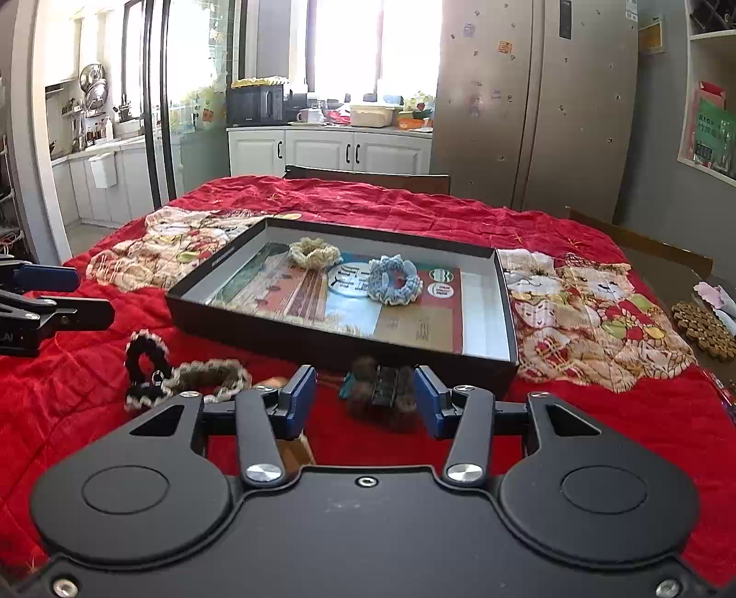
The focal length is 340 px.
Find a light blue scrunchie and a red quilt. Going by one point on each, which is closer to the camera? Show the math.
Light blue scrunchie: at (382, 289), depth ≈ 35.4 cm
Red quilt: at (88, 382), depth ≈ 23.0 cm
Depths: 23.0 < 35.4
Closer to the camera: red quilt
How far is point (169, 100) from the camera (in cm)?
156.1
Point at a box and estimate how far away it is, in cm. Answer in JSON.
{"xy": [251, 300], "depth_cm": 34.9}
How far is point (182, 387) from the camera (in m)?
0.228
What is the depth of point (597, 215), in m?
1.288
